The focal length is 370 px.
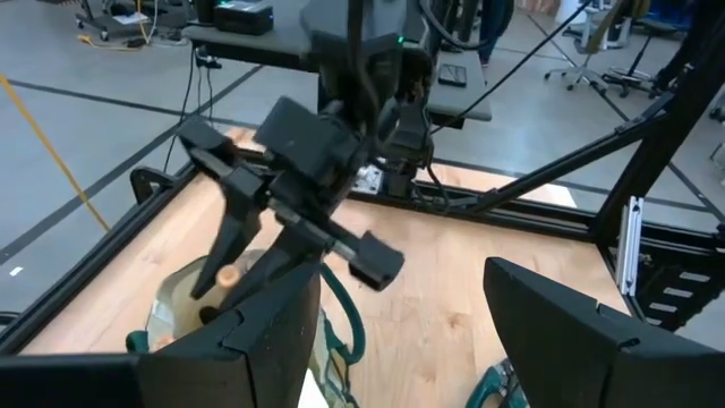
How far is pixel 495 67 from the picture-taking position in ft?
13.212

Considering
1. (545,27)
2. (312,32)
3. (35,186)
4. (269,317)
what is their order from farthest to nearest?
(545,27) → (35,186) → (312,32) → (269,317)

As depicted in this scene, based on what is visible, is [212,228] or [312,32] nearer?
[312,32]

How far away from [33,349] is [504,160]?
255.9 centimetres

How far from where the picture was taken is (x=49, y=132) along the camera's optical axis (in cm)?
225.6

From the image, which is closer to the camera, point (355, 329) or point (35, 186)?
point (355, 329)

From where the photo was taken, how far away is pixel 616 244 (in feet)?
1.976

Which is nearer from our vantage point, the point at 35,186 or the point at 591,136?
the point at 35,186

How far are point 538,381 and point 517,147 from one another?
286.2cm

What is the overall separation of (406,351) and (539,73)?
15.362 ft

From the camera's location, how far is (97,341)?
39.4 centimetres

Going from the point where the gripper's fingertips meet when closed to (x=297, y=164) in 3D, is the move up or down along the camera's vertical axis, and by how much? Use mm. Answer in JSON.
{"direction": "up", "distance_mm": 44}

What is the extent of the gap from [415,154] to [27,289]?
5.429 ft

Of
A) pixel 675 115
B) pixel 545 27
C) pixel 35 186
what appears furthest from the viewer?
pixel 545 27

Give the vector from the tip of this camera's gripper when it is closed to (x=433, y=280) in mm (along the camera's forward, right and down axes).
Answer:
(410, 86, 84)

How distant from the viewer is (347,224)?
0.595 m

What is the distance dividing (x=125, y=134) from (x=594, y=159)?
2.621 meters

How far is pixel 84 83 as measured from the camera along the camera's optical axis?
2.809 metres

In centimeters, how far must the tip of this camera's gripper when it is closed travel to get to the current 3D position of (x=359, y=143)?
13.2

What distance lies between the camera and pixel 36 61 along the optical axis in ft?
9.966

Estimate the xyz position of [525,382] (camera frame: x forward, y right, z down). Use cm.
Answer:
(8.5, 3.7, 4.1)

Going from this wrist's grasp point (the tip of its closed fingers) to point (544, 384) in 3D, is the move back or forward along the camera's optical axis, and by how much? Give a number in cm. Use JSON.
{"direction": "back", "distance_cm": 3.3}

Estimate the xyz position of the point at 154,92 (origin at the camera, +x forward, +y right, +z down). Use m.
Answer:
(2.824, -1.638, -0.896)

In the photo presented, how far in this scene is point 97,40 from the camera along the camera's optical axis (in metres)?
3.561

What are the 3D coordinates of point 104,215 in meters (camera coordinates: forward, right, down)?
(1.733, -1.244, 0.038)

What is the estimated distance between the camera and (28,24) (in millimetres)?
3728

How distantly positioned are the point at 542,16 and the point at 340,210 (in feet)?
19.232
